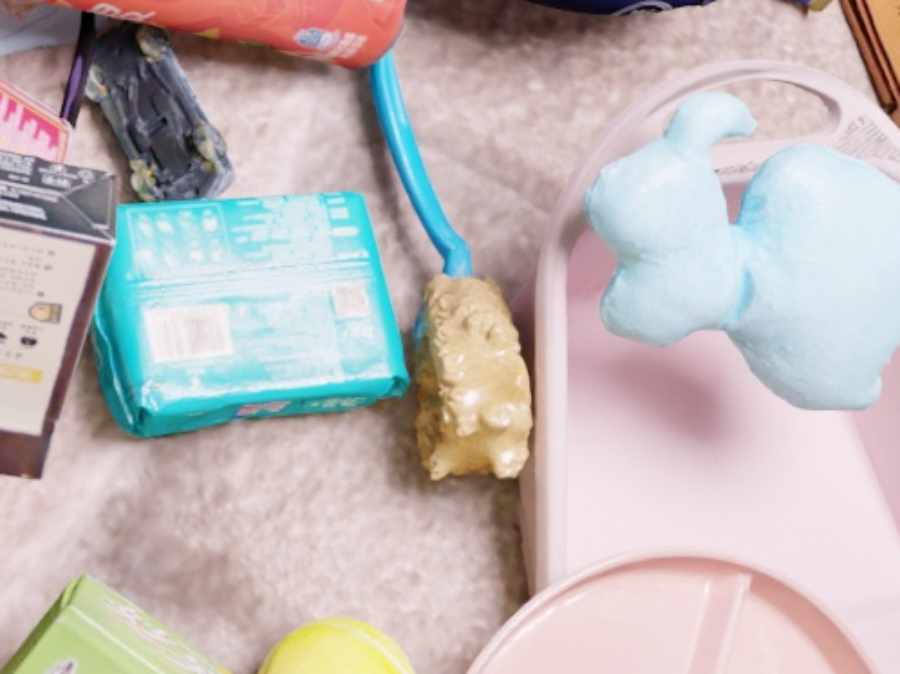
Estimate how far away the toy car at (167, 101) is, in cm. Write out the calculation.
Edges: (103, 18), (194, 198)
Physical size across the line of sight ~ 8.7 cm
Size in pixels = sqrt((194 - 103)**2 + (198 - 18)**2) = 202 px
Focal length ~ 1660 px
Depth = focal length * physical size / size in pixels = 1660 * 8.7 / 202 = 71.5 cm
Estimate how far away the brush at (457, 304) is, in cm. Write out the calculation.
Edges: (388, 53), (443, 479)
Physical size across the line of sight ~ 19.0 cm
Size in pixels = sqrt((443 - 388)**2 + (479 - 53)**2) = 430 px
Depth = focal length * physical size / size in pixels = 1660 * 19.0 / 430 = 73.3 cm
